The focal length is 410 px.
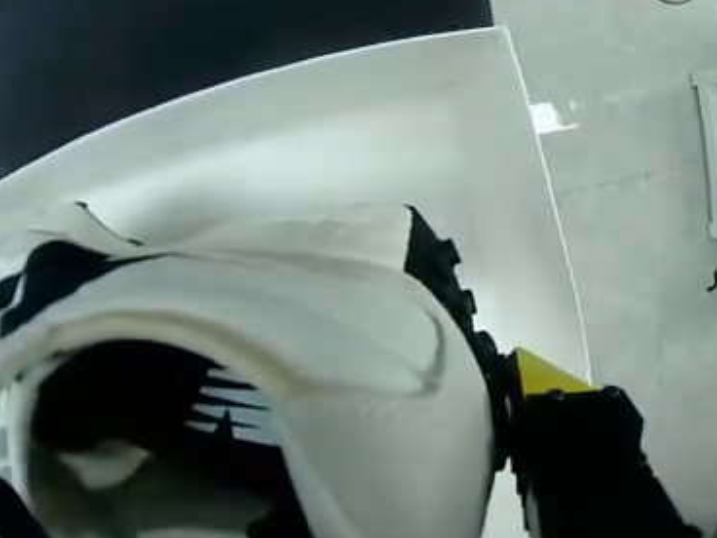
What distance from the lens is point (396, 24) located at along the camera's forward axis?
0.827ft

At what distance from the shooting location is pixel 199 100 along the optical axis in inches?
5.74

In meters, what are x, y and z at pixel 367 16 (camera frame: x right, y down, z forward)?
(-0.003, -0.175, 0.252)

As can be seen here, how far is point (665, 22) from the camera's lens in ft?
2.662

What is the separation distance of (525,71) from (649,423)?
132.2 cm

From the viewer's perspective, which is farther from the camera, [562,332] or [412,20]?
[412,20]

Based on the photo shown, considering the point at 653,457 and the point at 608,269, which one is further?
the point at 653,457

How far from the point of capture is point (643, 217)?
98.1cm

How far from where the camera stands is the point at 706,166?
91.4cm

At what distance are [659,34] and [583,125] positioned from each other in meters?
0.425

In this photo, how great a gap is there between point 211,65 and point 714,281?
1.509m

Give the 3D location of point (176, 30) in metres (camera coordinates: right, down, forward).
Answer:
(-0.160, -0.176, 0.267)

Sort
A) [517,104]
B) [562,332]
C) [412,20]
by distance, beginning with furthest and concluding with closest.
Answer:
[412,20], [562,332], [517,104]

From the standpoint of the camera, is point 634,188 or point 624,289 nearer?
point 634,188

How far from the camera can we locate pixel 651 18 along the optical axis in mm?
816

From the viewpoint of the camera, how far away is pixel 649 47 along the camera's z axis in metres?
0.845

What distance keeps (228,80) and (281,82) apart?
159 mm

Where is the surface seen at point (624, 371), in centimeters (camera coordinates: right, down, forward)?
(83.9, 37.3, 111.8)

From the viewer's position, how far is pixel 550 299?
0.510ft

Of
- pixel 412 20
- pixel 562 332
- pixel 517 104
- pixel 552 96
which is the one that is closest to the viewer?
pixel 517 104

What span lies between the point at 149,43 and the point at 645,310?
4.477 feet

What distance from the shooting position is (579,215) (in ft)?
3.286

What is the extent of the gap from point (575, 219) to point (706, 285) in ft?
1.946
